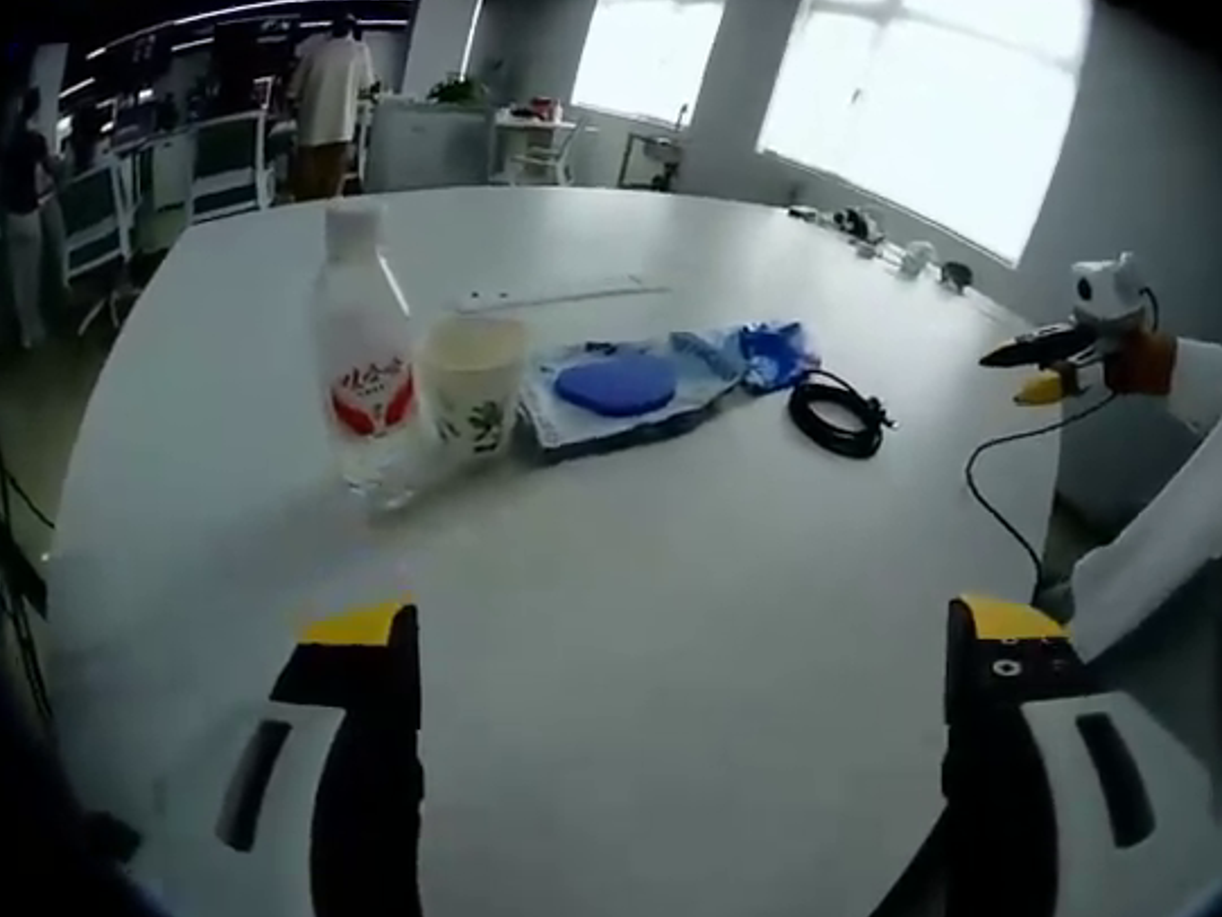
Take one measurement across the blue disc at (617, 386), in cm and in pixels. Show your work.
Real span ≈ 10.3 cm
Edge pixels: (554, 386), (674, 386)
Span in the image = 674 - 554 = 120 px
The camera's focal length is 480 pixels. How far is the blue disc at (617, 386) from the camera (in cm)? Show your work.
Distance from the camera = focal length × real span / span in the image = 480 × 10.3 / 120 = 41.2 cm
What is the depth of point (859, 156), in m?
2.326
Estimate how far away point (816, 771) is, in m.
0.179
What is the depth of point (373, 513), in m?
0.238
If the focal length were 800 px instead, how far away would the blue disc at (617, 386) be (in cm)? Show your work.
Distance from the camera = focal length × real span / span in the image = 800 × 10.3 / 120 = 68.7 cm
